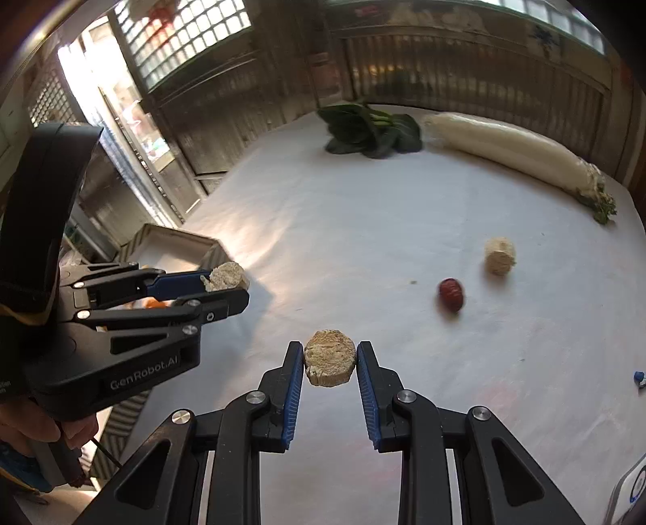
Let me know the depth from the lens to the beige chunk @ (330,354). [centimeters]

The camera is 11.3 cm from the beige chunk @ (330,354).

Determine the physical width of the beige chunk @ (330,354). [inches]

I'd say 0.9 in.

